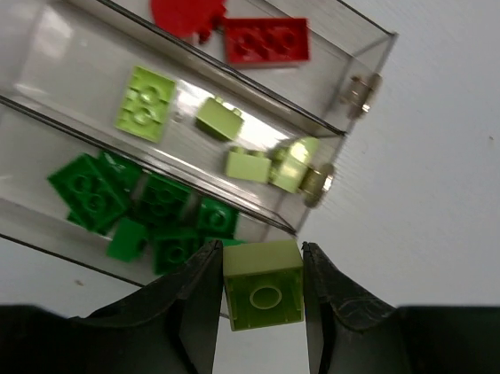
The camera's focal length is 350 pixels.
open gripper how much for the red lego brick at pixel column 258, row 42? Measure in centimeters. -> About 3.4 cm
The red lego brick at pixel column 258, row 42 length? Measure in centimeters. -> About 6.4 cm
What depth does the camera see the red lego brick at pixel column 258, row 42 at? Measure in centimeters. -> About 26.3 cm
